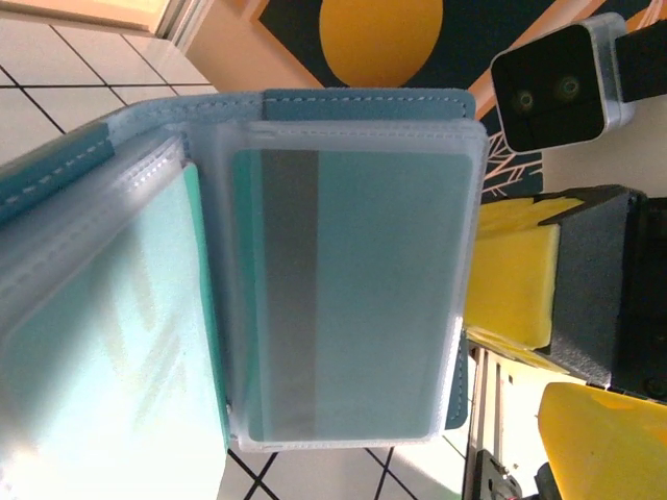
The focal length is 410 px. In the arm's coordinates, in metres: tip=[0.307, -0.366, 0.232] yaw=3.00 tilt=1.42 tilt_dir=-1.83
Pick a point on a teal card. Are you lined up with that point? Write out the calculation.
Teal card: pixel (364, 292)
Spot straight below the gripper: (304, 425)
Gap right in the picture ≈ -0.010 m (as if seen from straight overhead; perspective puts the point's pixel right of the landing spot)
Gap up in the picture ≈ 0.012 m
Picture right, in the arm's axes = (cos(yaw), sin(yaw)) = (cos(3.00), sin(3.00)) = (-0.990, 0.141)
Picture up, in the arm's axes = (-sin(yaw), cos(yaw)) = (-0.141, -0.990)
Move = gap right · picture right + gap up · picture up = -0.010 · (-0.990, 0.141) + 0.012 · (-0.141, -0.990) = (0.008, -0.013) m
New position = tip + move = (0.307, -0.366) + (0.008, -0.013) = (0.315, -0.379) m
Distance to move = √(0.008² + (-0.013)²) = 0.015 m
Lined up (within 0.02 m)? 0.015 < 0.02, so yes
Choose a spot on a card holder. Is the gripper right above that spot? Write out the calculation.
Card holder: pixel (354, 104)
Spot straight below the gripper: (304, 425)
Gap right in the picture ≈ -0.030 m (as if seen from straight overhead; perspective puts the point's pixel right of the landing spot)
Gap up in the picture ≈ 0.044 m
Picture right, in the arm's axes = (cos(yaw), sin(yaw)) = (cos(3.00), sin(3.00)) = (-0.990, 0.141)
Picture up, in the arm's axes = (-sin(yaw), cos(yaw)) = (-0.141, -0.990)
Move = gap right · picture right + gap up · picture up = -0.030 · (-0.990, 0.141) + 0.044 · (-0.141, -0.990) = (0.023, -0.048) m
New position = tip + move = (0.307, -0.366) + (0.023, -0.048) = (0.330, -0.414) m
Distance to move = √(0.023² + (-0.048)²) = 0.053 m
Lined up (within 0.02 m)? 0.053 ≥ 0.02, so no
